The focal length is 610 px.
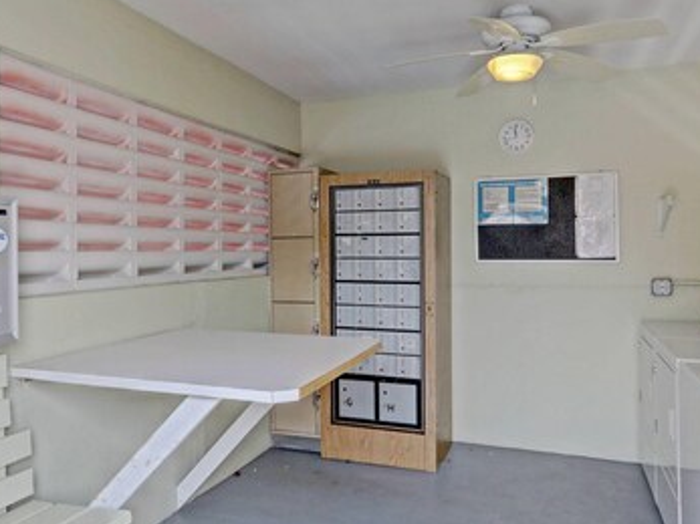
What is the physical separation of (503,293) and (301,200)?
1.52 meters

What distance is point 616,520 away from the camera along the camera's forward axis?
3208 mm

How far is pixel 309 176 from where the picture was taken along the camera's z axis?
413 cm

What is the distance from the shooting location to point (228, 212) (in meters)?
3.75

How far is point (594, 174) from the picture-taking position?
13.4ft

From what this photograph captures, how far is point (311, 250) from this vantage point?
13.5ft

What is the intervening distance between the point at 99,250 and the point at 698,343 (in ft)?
9.31

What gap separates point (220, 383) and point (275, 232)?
2368 mm

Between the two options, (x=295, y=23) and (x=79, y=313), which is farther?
(x=295, y=23)

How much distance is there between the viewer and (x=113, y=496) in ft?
7.30

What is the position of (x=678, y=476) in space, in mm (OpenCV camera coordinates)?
(1347, 885, 2645)

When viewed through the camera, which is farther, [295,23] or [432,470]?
[432,470]

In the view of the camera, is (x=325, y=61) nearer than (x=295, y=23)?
No

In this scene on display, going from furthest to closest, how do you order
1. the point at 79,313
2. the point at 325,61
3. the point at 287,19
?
the point at 325,61 > the point at 287,19 > the point at 79,313

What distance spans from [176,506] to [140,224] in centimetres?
148

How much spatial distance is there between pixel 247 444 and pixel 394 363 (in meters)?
1.08

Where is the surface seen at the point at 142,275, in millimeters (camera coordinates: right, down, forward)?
(-1059, 66, 3046)

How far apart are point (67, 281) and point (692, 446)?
8.28ft

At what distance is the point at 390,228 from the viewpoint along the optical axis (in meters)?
4.03

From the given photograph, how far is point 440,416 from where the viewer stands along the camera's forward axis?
4028 mm

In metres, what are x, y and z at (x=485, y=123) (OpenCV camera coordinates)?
(0.92, -0.96, 4.30)

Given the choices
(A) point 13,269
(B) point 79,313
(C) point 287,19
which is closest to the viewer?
(A) point 13,269

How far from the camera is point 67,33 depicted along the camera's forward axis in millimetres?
2464
